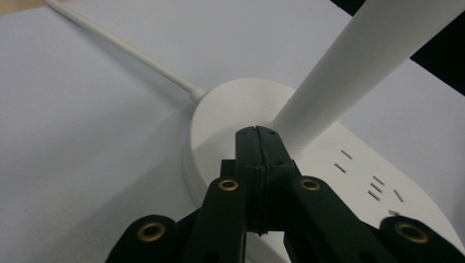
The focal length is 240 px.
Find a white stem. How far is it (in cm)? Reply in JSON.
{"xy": [393, 25], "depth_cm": 6.6}
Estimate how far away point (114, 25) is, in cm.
19.0
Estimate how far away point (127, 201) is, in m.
0.124
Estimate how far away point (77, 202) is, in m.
0.117
